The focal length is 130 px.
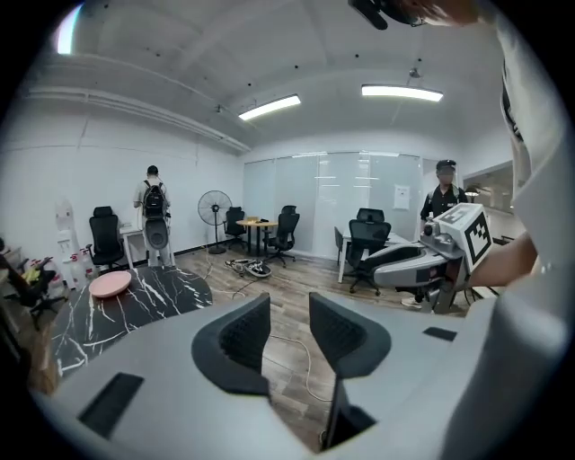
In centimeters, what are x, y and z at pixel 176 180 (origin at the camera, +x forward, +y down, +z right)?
(220.2, -99.1, -226.2)

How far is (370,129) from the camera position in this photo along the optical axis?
217.4 cm

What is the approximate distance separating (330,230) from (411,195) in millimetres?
1824

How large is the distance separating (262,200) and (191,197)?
168.3 cm

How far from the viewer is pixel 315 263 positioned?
2.642m

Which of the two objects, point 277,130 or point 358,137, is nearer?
point 358,137

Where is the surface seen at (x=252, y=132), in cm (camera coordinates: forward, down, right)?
(327.5, -271.7, -101.7)

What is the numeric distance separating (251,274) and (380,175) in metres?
3.001

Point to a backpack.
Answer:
[152,202]

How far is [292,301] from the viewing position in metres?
1.500

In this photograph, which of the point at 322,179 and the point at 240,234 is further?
the point at 240,234

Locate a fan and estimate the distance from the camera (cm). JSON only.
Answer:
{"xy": [213, 206], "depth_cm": 272.2}

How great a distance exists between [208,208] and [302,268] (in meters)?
2.336

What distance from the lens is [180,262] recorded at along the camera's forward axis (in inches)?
83.28

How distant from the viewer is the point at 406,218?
7.059 feet

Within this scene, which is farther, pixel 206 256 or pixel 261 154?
pixel 261 154

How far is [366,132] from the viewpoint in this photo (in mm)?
2223

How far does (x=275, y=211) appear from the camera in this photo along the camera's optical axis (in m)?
3.288

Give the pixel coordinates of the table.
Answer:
(125, 302)

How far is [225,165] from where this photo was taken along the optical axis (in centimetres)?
320.2
